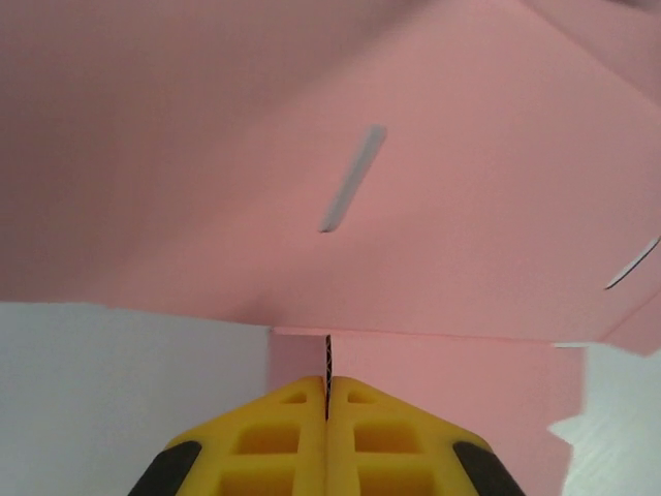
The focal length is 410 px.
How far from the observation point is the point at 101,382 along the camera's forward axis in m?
0.246

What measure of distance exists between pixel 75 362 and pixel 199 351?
0.247ft

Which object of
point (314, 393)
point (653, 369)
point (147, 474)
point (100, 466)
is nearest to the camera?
point (147, 474)

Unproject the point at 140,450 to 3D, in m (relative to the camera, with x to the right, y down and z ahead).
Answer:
(-0.108, 0.117, 0.234)

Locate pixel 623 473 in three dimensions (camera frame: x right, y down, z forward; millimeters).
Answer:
(177, 135, 241)

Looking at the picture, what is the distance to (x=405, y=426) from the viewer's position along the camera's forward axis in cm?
7.1

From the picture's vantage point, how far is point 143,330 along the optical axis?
260 millimetres

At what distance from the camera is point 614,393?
10.14 inches

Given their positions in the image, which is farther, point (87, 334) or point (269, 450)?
point (87, 334)

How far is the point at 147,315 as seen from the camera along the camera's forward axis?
26.3cm

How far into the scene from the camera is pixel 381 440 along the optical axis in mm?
73

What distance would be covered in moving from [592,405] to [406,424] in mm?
249

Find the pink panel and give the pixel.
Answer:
(434, 155)

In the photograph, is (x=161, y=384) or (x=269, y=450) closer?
(x=269, y=450)

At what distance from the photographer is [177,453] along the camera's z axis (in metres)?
0.060

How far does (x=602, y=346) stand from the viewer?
0.879ft

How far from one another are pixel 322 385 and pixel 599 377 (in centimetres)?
25.6

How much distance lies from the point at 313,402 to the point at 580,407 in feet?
0.813
